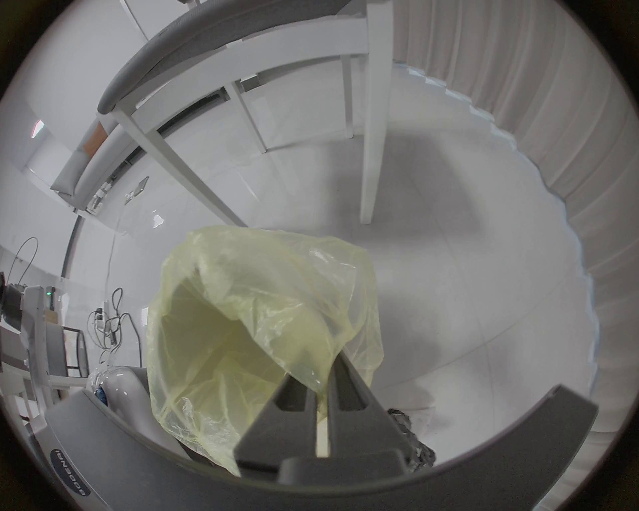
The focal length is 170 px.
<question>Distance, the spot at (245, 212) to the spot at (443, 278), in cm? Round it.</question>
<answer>57 centimetres</answer>
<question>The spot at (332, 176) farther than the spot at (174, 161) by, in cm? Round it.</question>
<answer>28 centimetres</answer>
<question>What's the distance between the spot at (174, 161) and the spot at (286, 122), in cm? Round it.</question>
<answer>64 centimetres</answer>
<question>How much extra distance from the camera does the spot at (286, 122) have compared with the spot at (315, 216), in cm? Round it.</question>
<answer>20 centimetres</answer>
